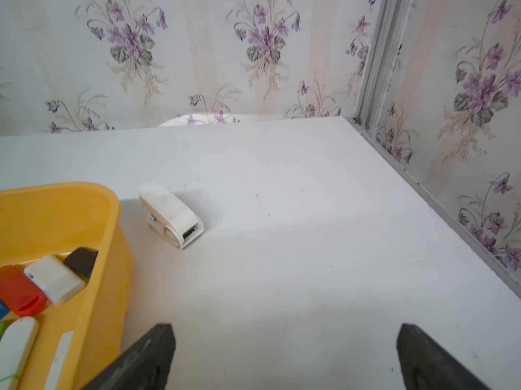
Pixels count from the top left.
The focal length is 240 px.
The gap from the gripper tips to the red swivel drive is around 21.7 cm.
The storage box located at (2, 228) is positioned to the gripper's left.
Along the tool axis, the storage box sits beyond the tool tip by 9.6 cm.
